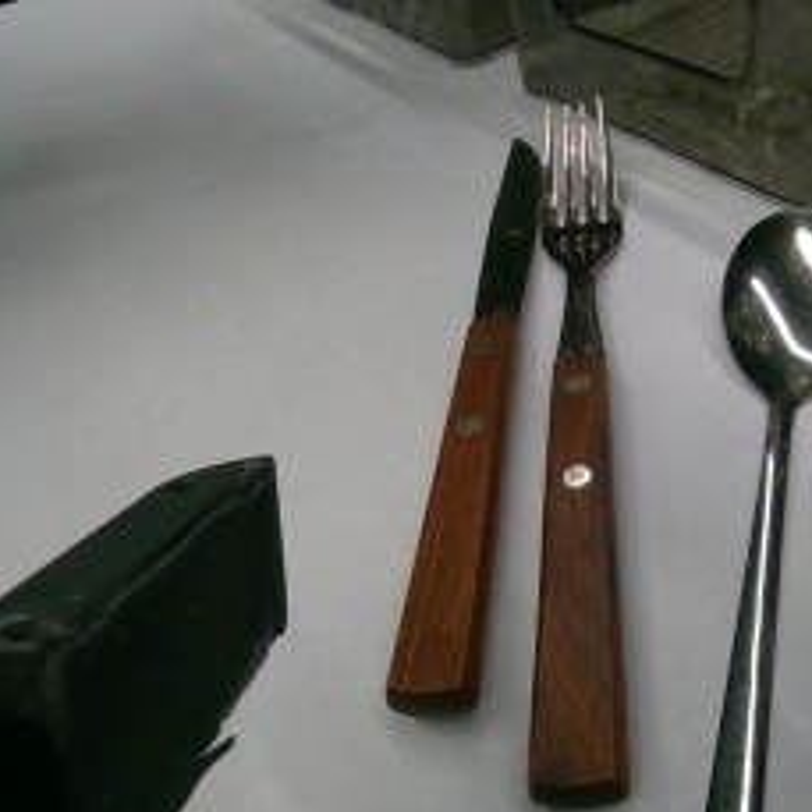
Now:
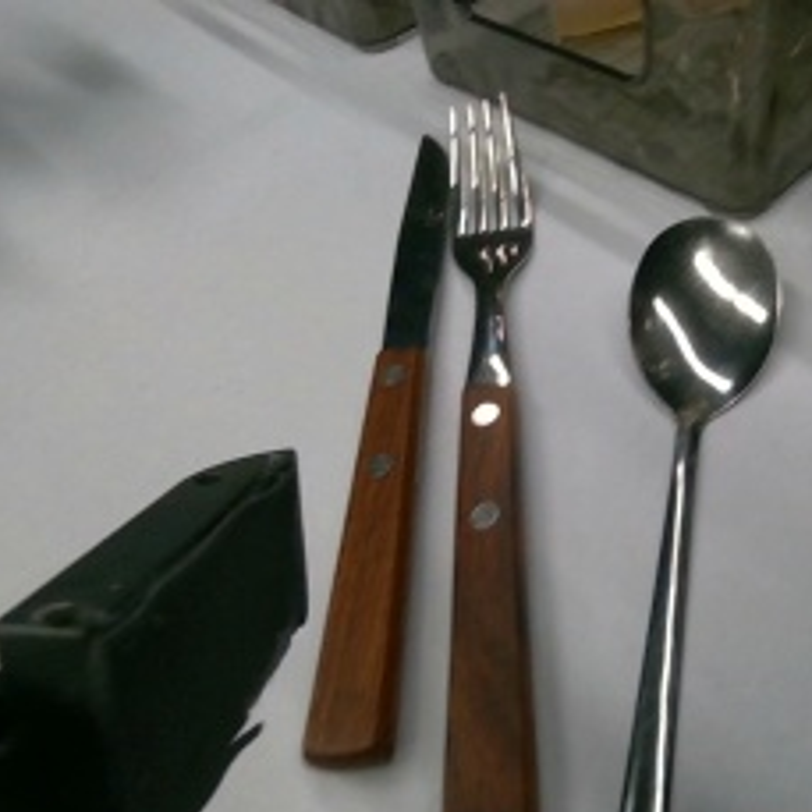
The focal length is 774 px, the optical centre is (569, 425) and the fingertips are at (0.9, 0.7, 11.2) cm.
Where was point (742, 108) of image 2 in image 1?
out of view
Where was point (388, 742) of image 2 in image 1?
[473, 688]
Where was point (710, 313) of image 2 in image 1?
[808, 293]
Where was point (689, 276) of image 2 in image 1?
[787, 258]
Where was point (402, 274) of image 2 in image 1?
[493, 257]
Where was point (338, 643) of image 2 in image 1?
[426, 588]
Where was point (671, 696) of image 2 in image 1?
[764, 666]
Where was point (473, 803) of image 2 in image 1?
[562, 750]
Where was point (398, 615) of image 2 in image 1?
[486, 566]
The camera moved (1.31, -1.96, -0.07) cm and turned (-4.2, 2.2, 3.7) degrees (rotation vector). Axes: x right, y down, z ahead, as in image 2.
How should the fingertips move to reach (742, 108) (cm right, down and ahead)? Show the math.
In image 1: out of view, so can't triangulate
Estimated depth ≈ 19.2 cm
Right of the camera = (x − centre x) × depth / focal length = (742 − 569) × 19.2 / 774 = 4.3 cm
Down from the camera = (y − centre y) × depth / focal length = (108 − 425) × 19.2 / 774 = -7.9 cm
Offset = (right, down, depth) − fingertips = (4.3, -7.9, 19.2) − (0.9, 0.7, 11.2) = (3.4, -8.6, 8.0) cm
Would the fingertips close on that exact spot? no
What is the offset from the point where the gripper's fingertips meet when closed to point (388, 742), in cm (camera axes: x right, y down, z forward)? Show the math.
In image 1: (473, 688)
Lens distortion: small
With the camera's turn undone = (473, 688) rotated by (4.2, -2.2, -3.7) degrees = (460, 634)
Shift in y = 634 − 742 = -108 px
Pixels from centre = 634 − 425 = 209 px
Depth = (focal length × move down − pixels from centre × move ahead) / shift = (774 × (-1.96) − 209 × (-0.07)) / (-108) = (-1517.04 − (-14.63)) / (-108) = -1502.41 / (-108) = 13.9 cm
Right of the camera = (x − centre x) × depth / focal length = (388 − 569) × 13.9 / 774 = -3.3 cm
Down from the camera = (y − centre y) × depth / focal length = (742 − 425) × 13.9 / 774 = 5.7 cm
Offset = (right, down, depth) − fingertips = (-3.3, 5.7, 13.9) − (0.9, 0.7, 11.2) = (-4.2, 5.0, 2.7) cm
Would the fingertips close on that exact spot? no
